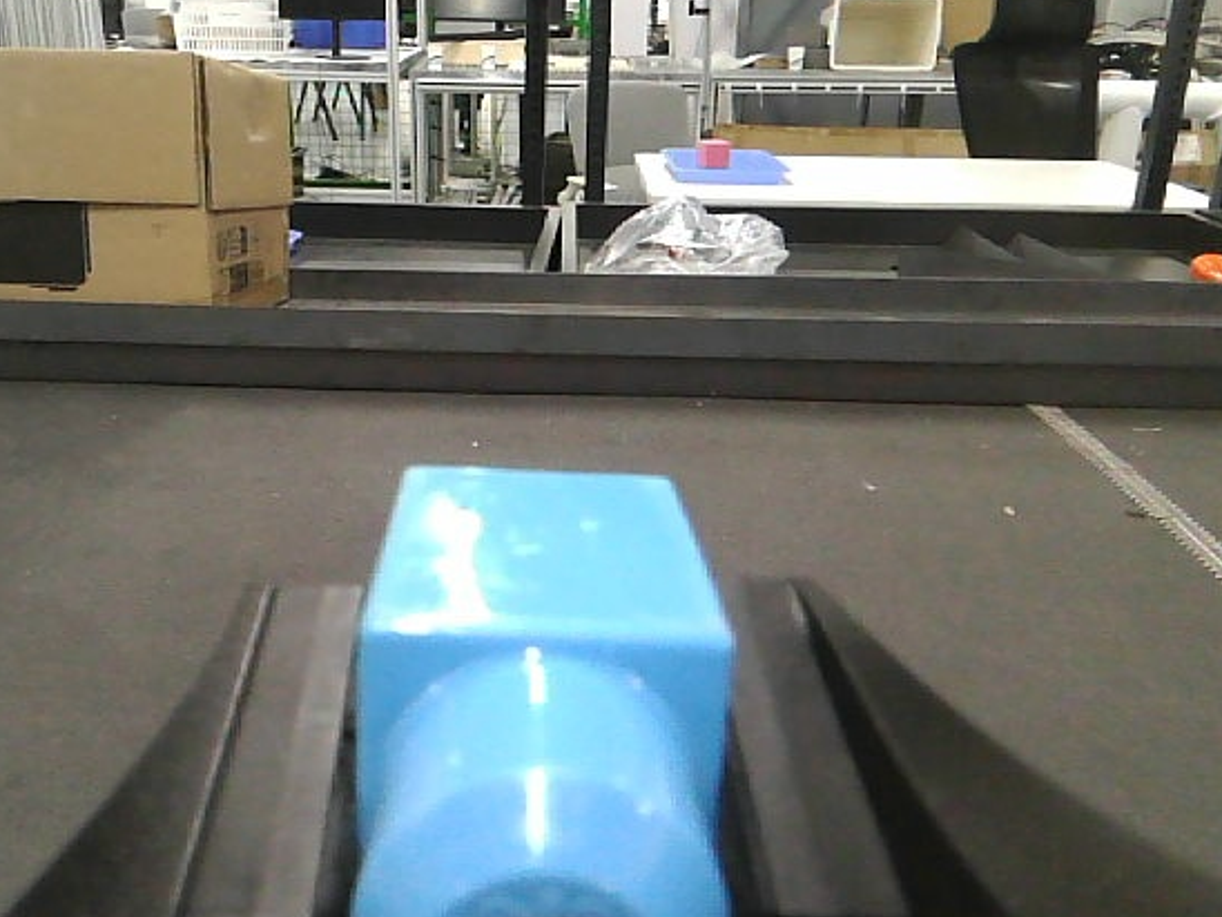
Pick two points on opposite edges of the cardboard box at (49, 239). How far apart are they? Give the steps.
Physical span ≈ 8.7 cm
Edge pixels: (48, 299), (51, 203)
Apparent span = √((51 − 48)² + (299 − 203)²) = 96 px
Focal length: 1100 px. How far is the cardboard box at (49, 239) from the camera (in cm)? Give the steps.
Depth = focal length × physical span ÷ apparent span = 1100 × 8.7 ÷ 96 = 99.7 cm
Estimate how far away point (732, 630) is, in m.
0.10
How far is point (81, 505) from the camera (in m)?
0.79
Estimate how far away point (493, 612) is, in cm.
9.0
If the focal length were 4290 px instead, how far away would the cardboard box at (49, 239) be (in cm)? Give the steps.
Depth = focal length × physical span ÷ apparent span = 4290 × 8.7 ÷ 96 = 388.8 cm
